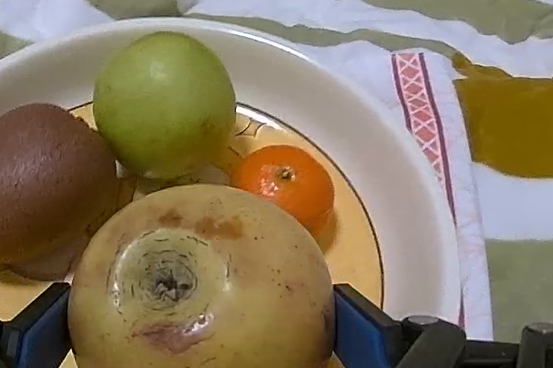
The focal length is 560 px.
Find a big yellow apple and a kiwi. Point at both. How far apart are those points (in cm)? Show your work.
Big yellow apple: pixel (202, 299), depth: about 10.6 cm
Kiwi: pixel (30, 191), depth: about 17.3 cm
Gap in the image plane: about 5.7 cm
Depth gap = 17.3 - 10.6 = 6.7 cm
Straight-line distance = sqrt(gap in the image plane^2 + depth gap^2) = sqrt(5.7^2 + 6.7^2) = 8.8 cm
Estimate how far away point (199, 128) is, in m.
0.189
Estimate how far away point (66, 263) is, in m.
0.192
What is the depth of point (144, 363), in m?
0.104
